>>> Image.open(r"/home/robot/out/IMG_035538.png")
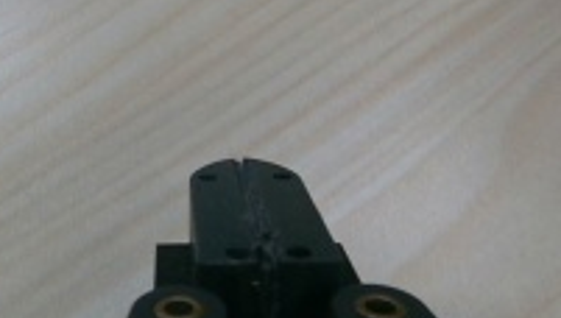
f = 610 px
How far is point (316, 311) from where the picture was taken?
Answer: approximately 7.9 cm
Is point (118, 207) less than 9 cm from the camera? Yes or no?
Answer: no
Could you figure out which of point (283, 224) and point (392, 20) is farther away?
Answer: point (392, 20)
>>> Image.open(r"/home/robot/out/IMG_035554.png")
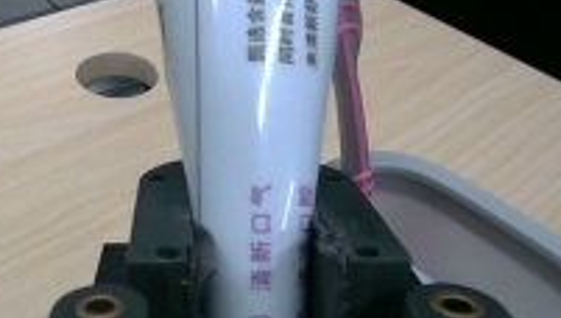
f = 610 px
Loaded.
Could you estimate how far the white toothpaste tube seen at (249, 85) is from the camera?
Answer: approximately 8.6 cm
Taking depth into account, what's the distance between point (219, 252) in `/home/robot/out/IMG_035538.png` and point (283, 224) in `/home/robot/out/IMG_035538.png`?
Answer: approximately 1.2 cm
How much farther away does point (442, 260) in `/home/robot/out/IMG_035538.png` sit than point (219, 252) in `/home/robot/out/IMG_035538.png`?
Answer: approximately 6.1 cm
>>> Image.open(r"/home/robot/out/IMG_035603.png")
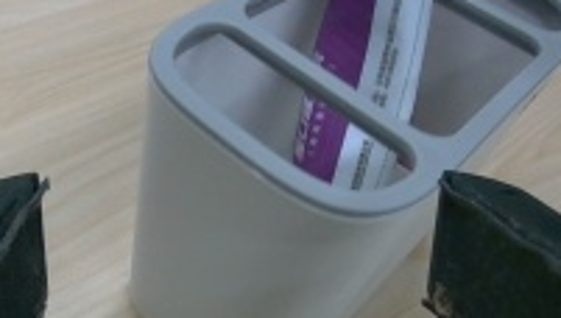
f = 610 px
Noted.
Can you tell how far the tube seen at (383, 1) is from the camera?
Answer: approximately 19.4 cm
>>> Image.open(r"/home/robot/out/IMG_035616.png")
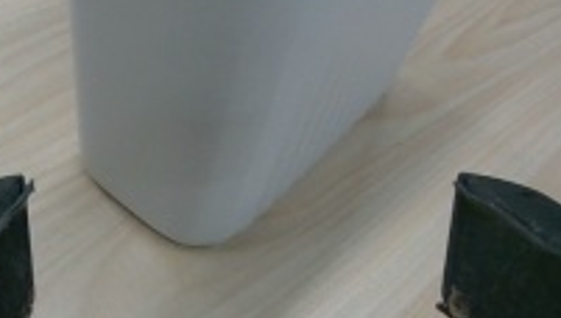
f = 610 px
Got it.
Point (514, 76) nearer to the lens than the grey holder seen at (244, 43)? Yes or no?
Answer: no
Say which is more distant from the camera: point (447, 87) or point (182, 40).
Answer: point (447, 87)
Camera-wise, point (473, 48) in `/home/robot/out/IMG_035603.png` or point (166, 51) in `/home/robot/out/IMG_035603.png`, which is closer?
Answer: point (166, 51) in `/home/robot/out/IMG_035603.png`
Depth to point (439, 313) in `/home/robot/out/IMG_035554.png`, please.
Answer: approximately 7.2 cm
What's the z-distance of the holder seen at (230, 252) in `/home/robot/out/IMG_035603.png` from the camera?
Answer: approximately 15.9 cm
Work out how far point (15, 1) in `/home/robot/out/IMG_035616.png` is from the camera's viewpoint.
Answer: approximately 27.1 cm
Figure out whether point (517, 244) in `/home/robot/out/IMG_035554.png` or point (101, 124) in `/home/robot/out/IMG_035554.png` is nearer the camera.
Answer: point (517, 244) in `/home/robot/out/IMG_035554.png`
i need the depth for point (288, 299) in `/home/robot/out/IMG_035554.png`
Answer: approximately 8.8 cm
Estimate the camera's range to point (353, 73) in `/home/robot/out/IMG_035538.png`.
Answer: approximately 16.7 cm
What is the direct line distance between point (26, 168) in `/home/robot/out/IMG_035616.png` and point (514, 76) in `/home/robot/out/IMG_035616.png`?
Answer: approximately 23.3 cm
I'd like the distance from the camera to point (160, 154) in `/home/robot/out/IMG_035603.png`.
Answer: approximately 15.7 cm
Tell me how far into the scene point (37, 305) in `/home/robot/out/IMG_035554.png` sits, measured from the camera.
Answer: approximately 23.1 cm
